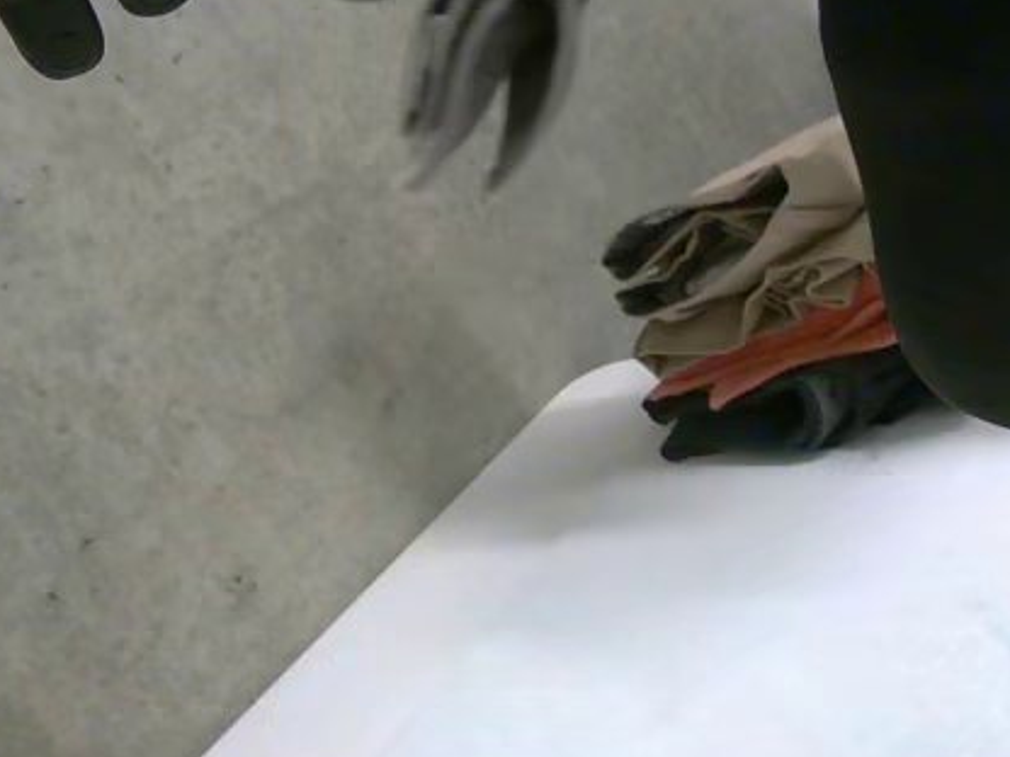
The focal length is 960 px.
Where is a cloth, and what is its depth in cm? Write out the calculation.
Location: (814, 408)
Edge pixels: (784, 375), (802, 449)
Apparent size = √((802 − 784)² + (449 − 375)²) = 76 px
Real size ≈ 4.7 cm
Depth = focal length × real size ÷ apparent size = 960 × 4.7 ÷ 76 = 59.4 cm
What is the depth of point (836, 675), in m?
0.418
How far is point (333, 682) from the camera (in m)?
0.650
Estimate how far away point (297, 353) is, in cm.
78.3
